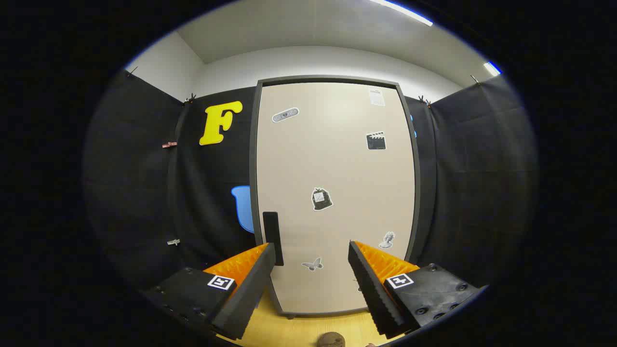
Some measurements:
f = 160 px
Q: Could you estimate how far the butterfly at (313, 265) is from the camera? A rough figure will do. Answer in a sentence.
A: Looking through the camera, the butterfly at (313, 265) is about 32 cm away.
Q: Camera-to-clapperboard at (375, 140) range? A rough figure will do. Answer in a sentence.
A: Along the camera's viewing axis, the clapperboard at (375, 140) is 31 cm out.
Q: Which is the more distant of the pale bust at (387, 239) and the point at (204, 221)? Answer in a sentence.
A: When the pale bust at (387, 239) and the point at (204, 221) are compared by camera distance, the farther is the point at (204, 221).
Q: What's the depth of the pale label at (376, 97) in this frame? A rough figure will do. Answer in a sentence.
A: From the viewpoint of this photo, the pale label at (376, 97) is 32 cm away.
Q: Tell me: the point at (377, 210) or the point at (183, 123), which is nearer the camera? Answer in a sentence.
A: Between the point at (377, 210) and the point at (183, 123), the one more in the foreground is the point at (377, 210).
